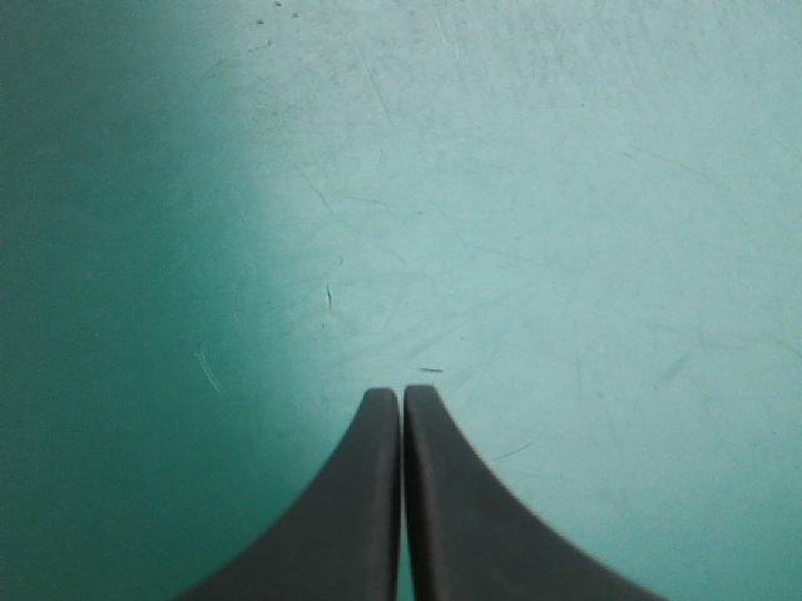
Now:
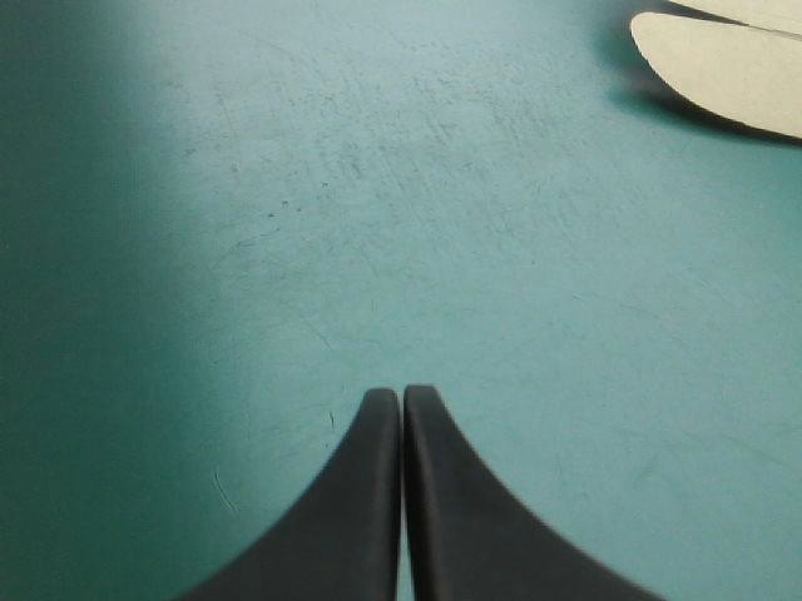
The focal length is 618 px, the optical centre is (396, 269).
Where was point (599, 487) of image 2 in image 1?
[617, 386]
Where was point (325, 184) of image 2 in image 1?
out of view
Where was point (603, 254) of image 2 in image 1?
[671, 97]
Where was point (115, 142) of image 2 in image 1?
out of view
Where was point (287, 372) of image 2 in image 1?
[279, 237]
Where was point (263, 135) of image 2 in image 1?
out of view
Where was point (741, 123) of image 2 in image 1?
out of view
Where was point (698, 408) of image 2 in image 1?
[745, 301]
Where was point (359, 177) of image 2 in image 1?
out of view
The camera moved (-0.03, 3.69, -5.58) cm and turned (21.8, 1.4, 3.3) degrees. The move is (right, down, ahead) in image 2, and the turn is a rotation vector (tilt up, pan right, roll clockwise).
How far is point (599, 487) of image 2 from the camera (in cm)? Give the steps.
In image 1: (617, 386)
Lens distortion: small
With the camera's turn undone = (617, 386) rotated by (-21.8, -1.4, -3.3) degrees = (648, 644)
Parallax in y = 644 - 487 = 157 px
Pixels from centre = 644 - 269 = 375 px
Depth = (focal length × move down - pixels from centre × move ahead) / parallax = (618 × 3.69 - 375 × (-5.58)) / 157 = (2280.42 - (-2092.5)) / 157 = 4372.92 / 157 = 27.9 cm
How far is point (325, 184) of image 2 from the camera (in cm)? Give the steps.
In image 1: out of view, so can't triangulate
Depth ≈ 39.0 cm
